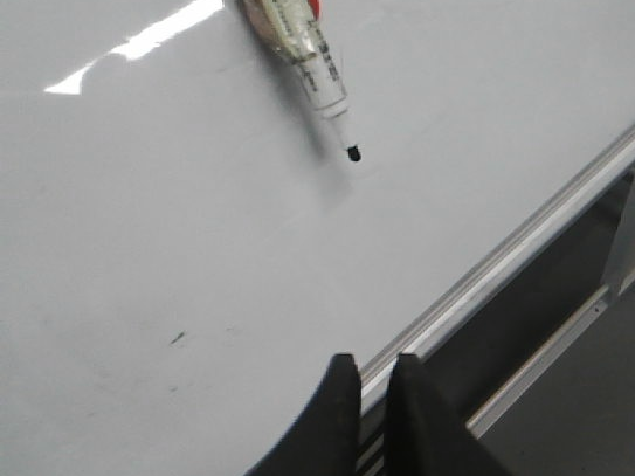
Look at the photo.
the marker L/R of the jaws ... left
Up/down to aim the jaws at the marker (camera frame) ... up
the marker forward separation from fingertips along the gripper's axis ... 12.9cm
